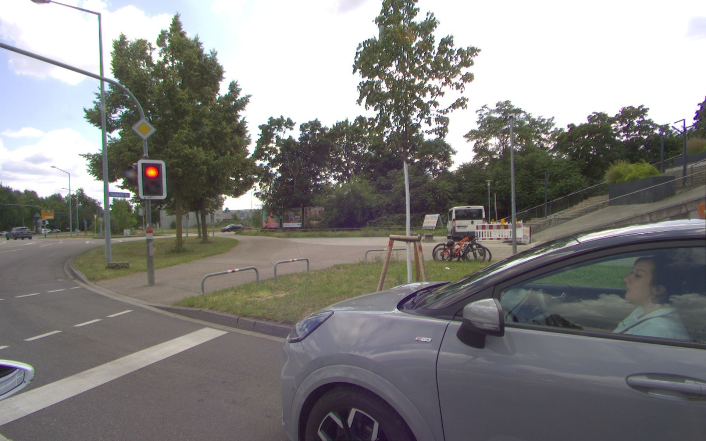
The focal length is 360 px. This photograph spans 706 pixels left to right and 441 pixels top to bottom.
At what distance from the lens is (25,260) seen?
16.2m

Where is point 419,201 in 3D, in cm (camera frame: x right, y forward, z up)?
(801, 4398, 296)

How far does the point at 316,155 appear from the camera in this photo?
171ft

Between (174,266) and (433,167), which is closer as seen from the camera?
(174,266)

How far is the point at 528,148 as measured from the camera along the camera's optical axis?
143 feet

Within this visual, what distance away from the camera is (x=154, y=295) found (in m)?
8.20

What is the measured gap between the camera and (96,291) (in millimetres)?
8893

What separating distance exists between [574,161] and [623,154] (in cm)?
501

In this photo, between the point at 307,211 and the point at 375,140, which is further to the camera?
the point at 307,211

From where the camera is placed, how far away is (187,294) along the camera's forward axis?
811cm

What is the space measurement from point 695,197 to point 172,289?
20294 millimetres

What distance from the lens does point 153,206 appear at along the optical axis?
24.3m

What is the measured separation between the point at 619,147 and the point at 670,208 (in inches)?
1123

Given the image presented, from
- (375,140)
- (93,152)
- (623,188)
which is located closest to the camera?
(375,140)

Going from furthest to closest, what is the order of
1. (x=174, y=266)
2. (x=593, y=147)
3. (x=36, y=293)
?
(x=593, y=147)
(x=174, y=266)
(x=36, y=293)

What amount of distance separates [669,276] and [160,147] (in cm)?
2085

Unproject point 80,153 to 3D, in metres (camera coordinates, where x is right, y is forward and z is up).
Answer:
(-13.71, 18.15, 3.54)

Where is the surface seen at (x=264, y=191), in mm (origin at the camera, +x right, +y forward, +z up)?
(-12438, 50330, 4809)

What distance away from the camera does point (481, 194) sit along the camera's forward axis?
4760cm

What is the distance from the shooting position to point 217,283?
9391mm

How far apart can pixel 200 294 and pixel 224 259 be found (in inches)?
287

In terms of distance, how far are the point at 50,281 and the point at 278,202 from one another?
41299 millimetres
